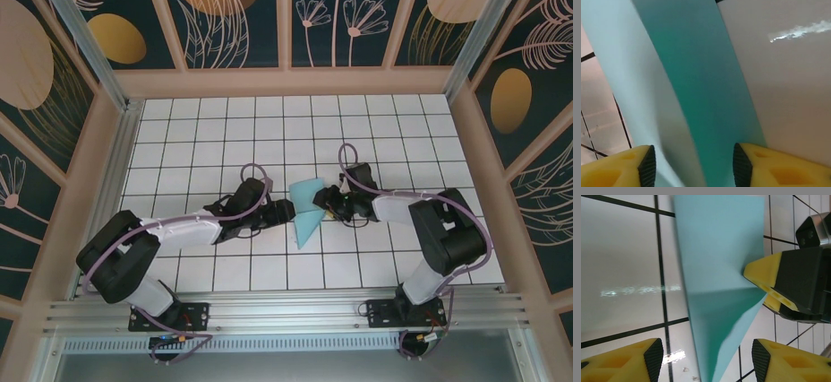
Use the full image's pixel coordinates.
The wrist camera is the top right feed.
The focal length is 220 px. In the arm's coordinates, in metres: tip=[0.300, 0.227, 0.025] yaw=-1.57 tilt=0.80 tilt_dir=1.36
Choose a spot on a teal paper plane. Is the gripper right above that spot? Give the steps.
Teal paper plane: at (695, 77)
Where the gripper would land: (716, 141)
Error right in the picture ≈ -0.011 m
Error up in the picture ≈ 0.028 m
Picture right, in the arm's axes = (cos(yaw), sin(yaw)) = (cos(-1.57), sin(-1.57)) = (0.001, -1.000)
Picture up, in the arm's axes = (-sin(yaw), cos(yaw)) = (1.000, 0.001)
Move = error right * picture right + error up * picture up = -0.011 * (0.001, -1.000) + 0.028 * (1.000, 0.001) = (0.028, 0.011) m
Goal = tip + move = (0.300, 0.227) + (0.028, 0.011) = (0.328, 0.238) m
Length of the move = sqrt(0.028^2 + 0.011^2) = 0.030 m
Lined up (within 0.02 m)? 0.030 >= 0.02, so no
